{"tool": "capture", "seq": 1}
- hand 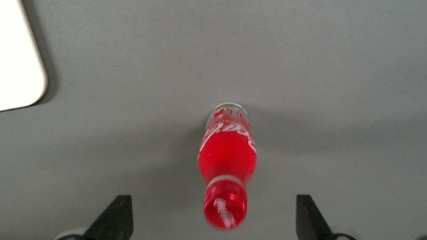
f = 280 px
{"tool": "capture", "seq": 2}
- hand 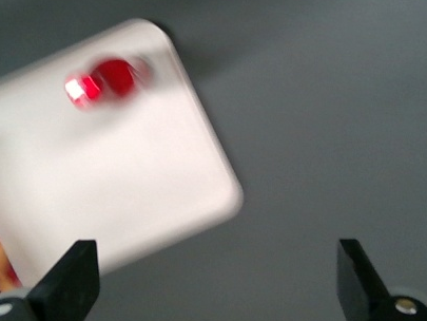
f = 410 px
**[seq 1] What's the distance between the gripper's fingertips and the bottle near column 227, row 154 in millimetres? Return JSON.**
{"result_mm": 58}

